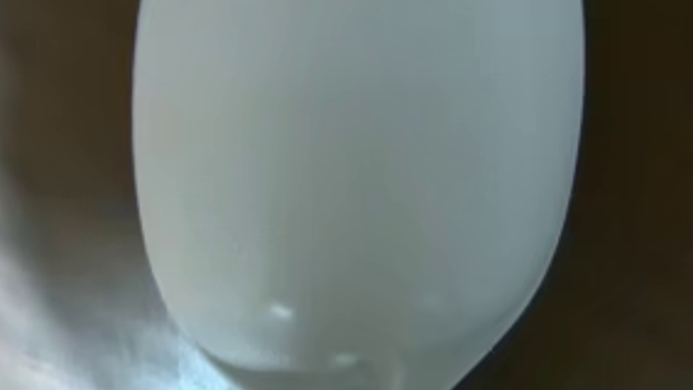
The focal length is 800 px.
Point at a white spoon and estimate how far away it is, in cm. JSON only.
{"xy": [361, 55], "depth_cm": 6.2}
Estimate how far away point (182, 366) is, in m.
0.084
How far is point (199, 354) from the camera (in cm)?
8.3
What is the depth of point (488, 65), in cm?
6.3
